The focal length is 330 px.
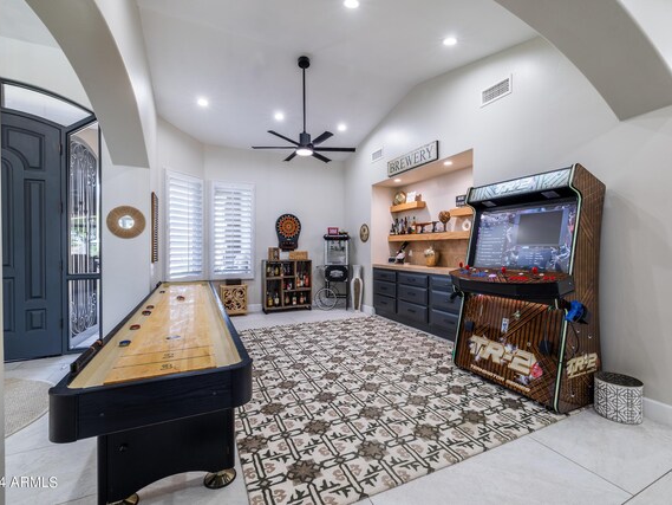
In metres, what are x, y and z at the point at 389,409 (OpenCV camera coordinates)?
(0.44, 1.28, 2.64)

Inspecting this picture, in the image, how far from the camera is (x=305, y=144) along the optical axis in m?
4.53

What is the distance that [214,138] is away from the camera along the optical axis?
6.44 m

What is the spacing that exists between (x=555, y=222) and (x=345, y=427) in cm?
241

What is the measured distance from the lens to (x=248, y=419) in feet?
8.39

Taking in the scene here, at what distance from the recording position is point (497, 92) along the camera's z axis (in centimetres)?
373

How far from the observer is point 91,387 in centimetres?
133

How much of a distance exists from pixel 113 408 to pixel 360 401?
1.95 meters

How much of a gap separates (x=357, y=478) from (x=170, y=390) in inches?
46.9

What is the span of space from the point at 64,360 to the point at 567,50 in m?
5.94

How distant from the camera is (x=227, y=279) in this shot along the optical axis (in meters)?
6.77

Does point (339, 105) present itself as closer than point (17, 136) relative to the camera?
No

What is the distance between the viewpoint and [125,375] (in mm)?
1433

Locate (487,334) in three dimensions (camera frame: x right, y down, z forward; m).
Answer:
(1.49, 0.80, 3.13)

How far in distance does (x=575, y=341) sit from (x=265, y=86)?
4.81 m

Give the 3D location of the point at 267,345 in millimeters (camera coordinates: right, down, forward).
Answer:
(-914, 1260, 4447)

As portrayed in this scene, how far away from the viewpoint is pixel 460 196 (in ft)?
16.3

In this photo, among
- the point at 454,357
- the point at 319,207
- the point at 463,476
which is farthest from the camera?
the point at 319,207

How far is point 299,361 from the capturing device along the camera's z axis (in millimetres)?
3813

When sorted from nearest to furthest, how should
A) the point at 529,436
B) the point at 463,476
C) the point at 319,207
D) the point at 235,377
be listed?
1. the point at 235,377
2. the point at 463,476
3. the point at 529,436
4. the point at 319,207

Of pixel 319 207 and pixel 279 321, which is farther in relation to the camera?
pixel 319 207

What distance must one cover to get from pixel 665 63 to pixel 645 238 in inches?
48.8

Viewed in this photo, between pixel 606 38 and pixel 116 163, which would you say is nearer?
pixel 606 38
